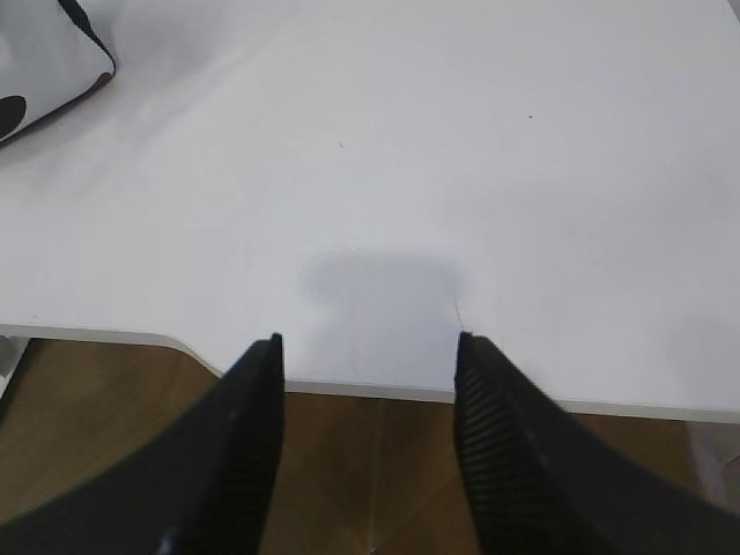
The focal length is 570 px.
Input: Check whether the distance from the camera to point <581, 32> exceeds 100 cm. Yes or no?
Output: no
Input: Check whether the distance from the camera to the lunch bag at pixel <35, 58> exceeds 80 cm. Yes or no?
Output: no
Input: Check whether the distance from the camera to point <230, 180> exceeds 20 cm. Yes or no?
Output: yes
Input: Check whether the distance from the camera to point <127, 127> exceeds 93 cm. Yes or no?
Output: no
Input: Check whether the distance from the camera to point <593, 407> exceeds 22 cm. Yes or no?
Output: yes
